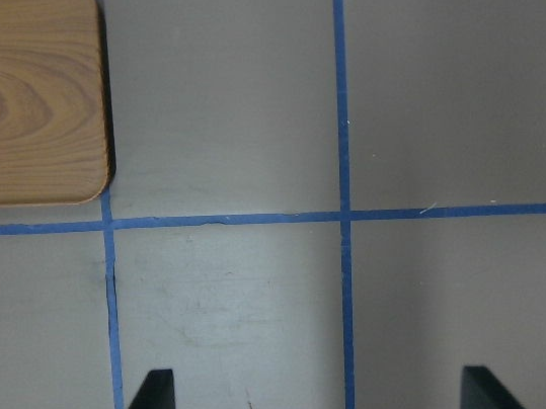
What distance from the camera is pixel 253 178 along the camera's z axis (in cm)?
47.0

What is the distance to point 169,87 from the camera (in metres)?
0.468

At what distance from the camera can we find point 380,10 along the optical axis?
0.452 m

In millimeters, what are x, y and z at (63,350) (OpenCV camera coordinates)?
(-220, 153, 493)

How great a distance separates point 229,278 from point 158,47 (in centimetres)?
24.2

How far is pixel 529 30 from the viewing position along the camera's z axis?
0.446 m

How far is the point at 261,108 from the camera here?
46.5 cm

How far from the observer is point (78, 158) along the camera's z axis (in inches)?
18.68

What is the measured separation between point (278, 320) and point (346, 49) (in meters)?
0.279

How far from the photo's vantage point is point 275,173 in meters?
0.468

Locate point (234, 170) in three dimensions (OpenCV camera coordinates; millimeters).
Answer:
(-39, -34, 470)

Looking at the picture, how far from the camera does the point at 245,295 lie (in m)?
0.478

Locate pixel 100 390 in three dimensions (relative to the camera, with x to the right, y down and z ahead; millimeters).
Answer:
(-181, 196, 493)

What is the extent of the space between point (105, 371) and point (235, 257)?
183 millimetres

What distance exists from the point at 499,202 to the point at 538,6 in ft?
0.627

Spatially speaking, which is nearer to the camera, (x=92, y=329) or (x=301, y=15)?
(x=301, y=15)

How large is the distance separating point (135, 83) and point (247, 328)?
0.893 ft

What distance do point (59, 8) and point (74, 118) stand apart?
0.356 feet

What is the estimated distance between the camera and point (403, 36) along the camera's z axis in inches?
17.82
